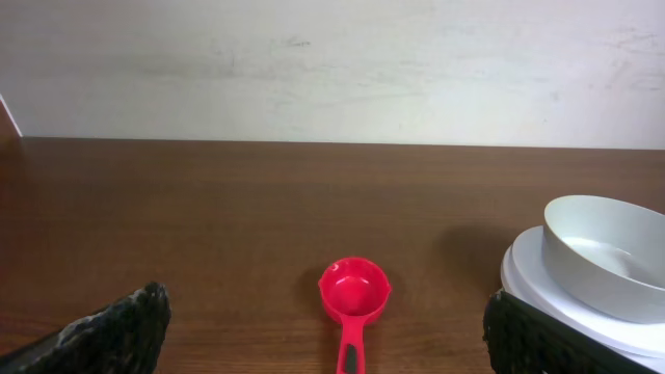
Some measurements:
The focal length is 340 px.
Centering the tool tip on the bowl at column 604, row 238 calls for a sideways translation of 25.6 centimetres right.
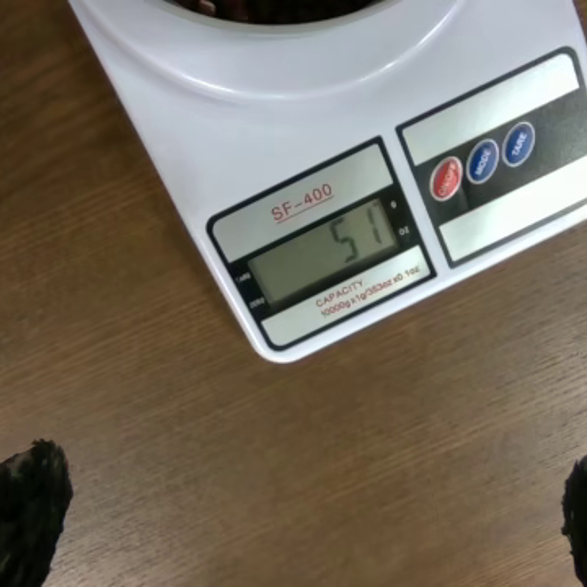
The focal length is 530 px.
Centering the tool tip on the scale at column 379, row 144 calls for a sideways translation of 1.8 centimetres right.
